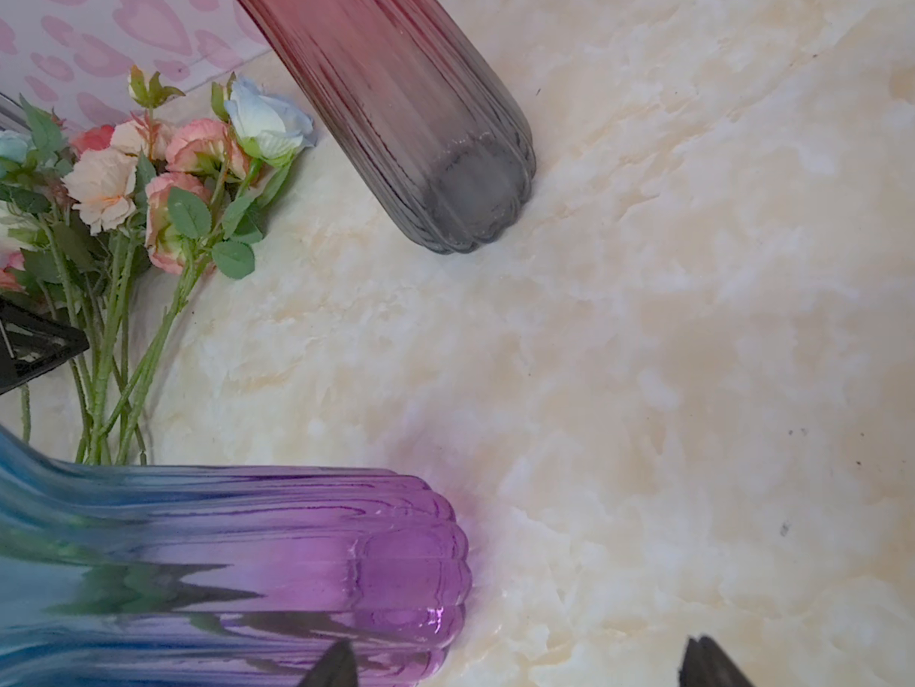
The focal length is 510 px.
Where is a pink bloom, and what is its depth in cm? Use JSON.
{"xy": [203, 141], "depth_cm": 43.0}
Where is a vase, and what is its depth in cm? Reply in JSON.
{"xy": [413, 104], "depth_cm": 24.6}
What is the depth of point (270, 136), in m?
0.42
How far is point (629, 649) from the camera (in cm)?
22.8
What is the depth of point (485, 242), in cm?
32.5
